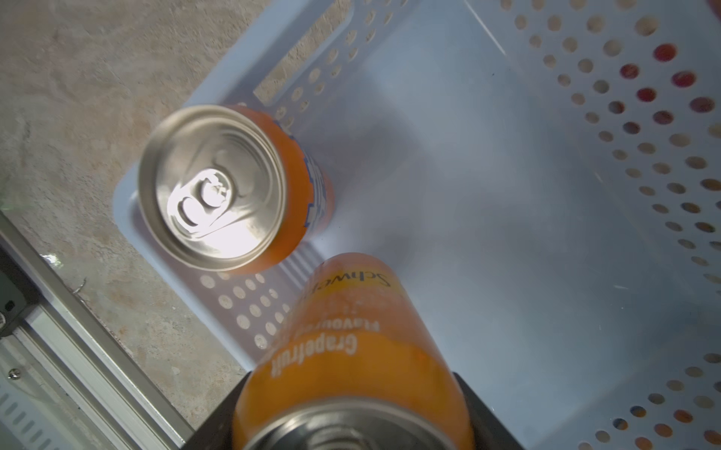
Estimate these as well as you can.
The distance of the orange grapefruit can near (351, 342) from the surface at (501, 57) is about 216 millimeters.
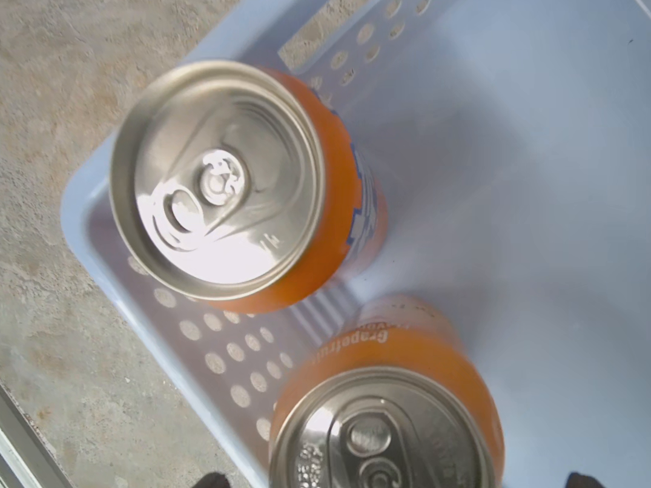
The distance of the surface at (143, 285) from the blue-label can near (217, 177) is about 72 millimeters.
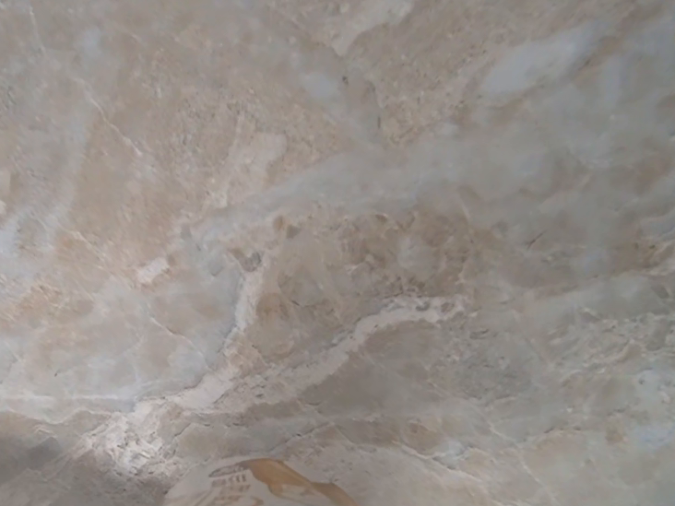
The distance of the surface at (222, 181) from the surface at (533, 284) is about 102 millimeters.
